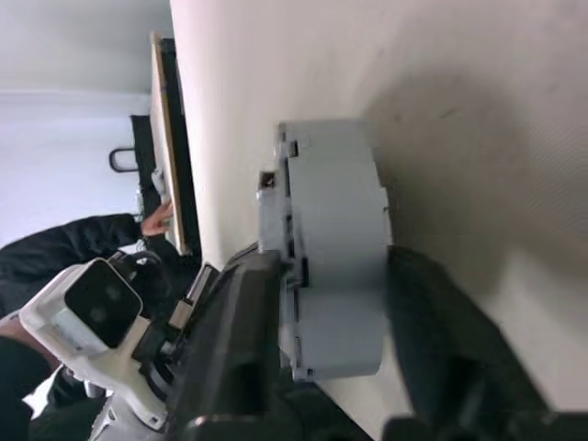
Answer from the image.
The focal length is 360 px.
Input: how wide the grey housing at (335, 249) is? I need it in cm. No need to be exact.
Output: ~3cm
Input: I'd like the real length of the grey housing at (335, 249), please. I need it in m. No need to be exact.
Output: ~0.08m
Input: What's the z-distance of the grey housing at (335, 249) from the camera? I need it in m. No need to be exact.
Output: ~0.09m
